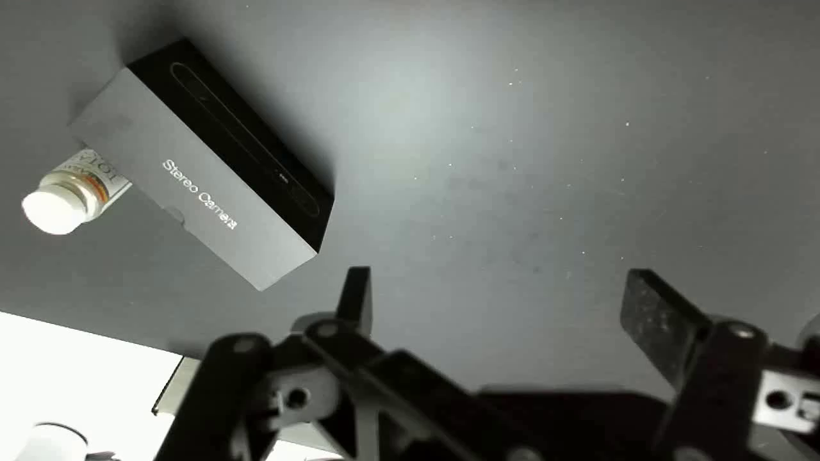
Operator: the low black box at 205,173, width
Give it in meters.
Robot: Something like 0.122 m.
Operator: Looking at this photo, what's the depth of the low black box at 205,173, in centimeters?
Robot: I'd say 37.3 cm.
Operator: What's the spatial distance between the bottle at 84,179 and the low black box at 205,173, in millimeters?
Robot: Straight line: 121 mm.
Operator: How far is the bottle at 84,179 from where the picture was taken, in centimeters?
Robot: I'd estimate 40.3 cm.
